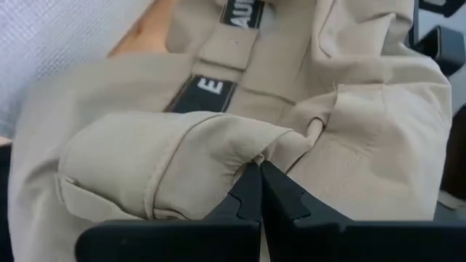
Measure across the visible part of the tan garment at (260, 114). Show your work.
True size ~ 30.7 cm
Edge pixels: (14, 143), (449, 93)
Size in the image = sqrt((449 - 14)**2 + (143 - 93)**2) = 438 px
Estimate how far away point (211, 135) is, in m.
0.114
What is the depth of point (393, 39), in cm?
19.6
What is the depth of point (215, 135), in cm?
11.3
